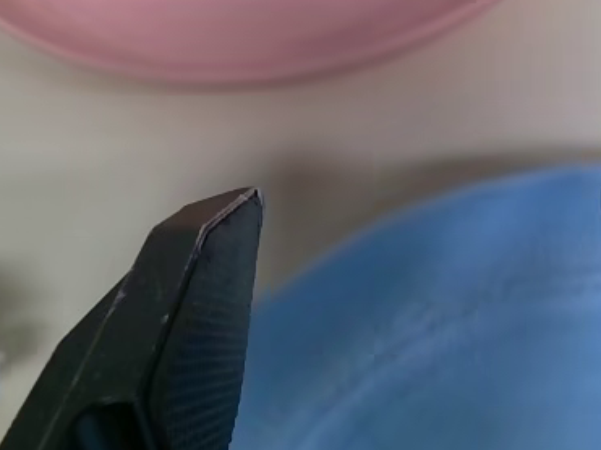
The image puts pixel 548,337 at a depth of thirteen centimetres.
Looking at pixel 125,363 and pixel 409,220, the one further back is pixel 409,220.
As far as I can tell, pixel 540,73 is sixteen centimetres from the camera.
The image puts pixel 135,347 at a depth of seven centimetres.
In camera coordinates, pixel 29,2 has a depth of eighteen centimetres.
